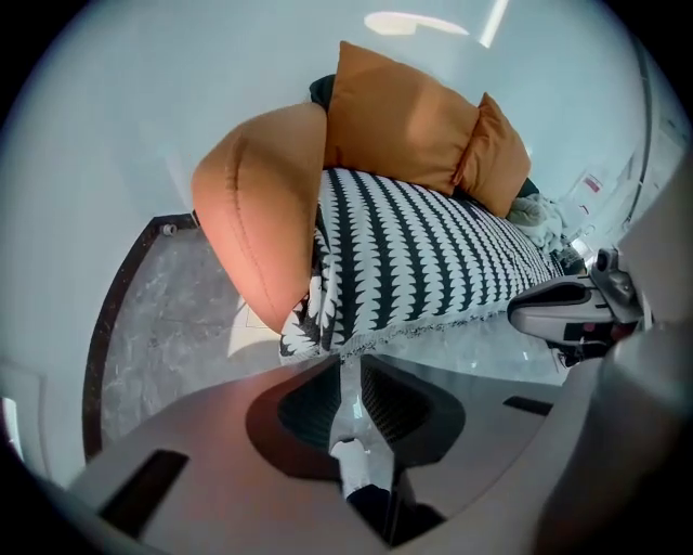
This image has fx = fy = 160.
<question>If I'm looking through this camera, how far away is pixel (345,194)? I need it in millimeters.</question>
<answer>345</answer>
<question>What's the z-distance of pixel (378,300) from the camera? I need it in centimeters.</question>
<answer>24.7</answer>
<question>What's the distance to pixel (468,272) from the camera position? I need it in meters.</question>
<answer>0.308</answer>
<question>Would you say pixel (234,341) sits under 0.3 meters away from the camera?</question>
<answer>No</answer>
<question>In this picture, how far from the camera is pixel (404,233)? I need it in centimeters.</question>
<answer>31.2</answer>
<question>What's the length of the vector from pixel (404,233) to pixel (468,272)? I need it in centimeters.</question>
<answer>16.6</answer>
